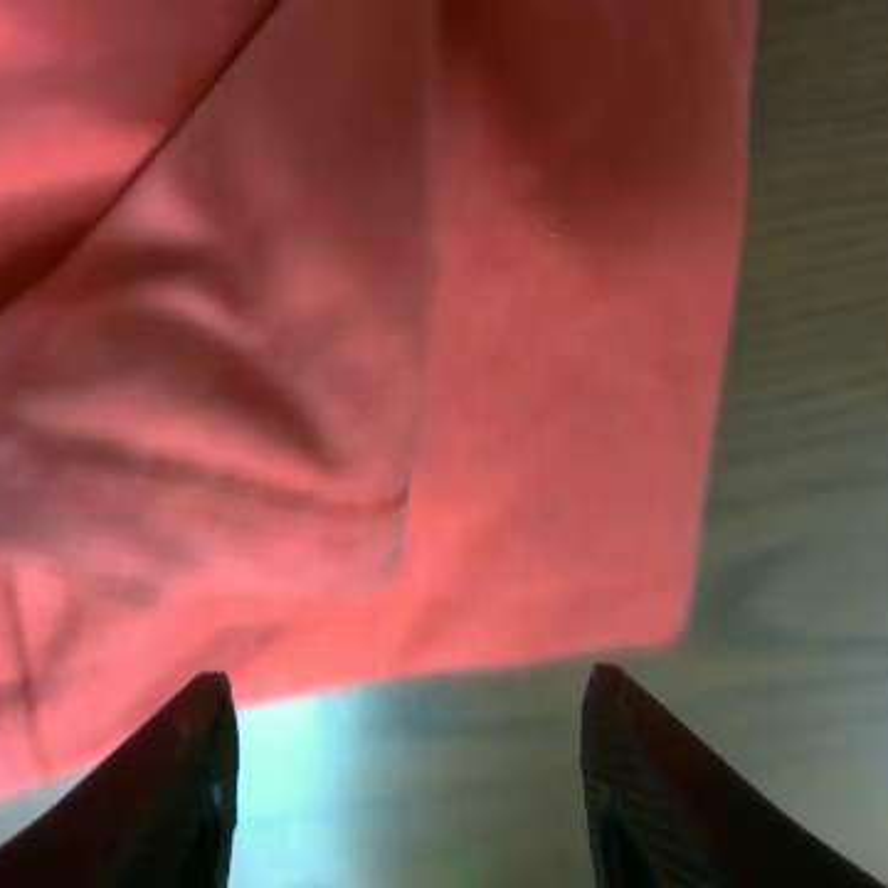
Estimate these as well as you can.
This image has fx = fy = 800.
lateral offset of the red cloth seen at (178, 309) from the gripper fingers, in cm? 4.4 left
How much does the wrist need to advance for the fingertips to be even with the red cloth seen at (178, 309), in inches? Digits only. 3.1
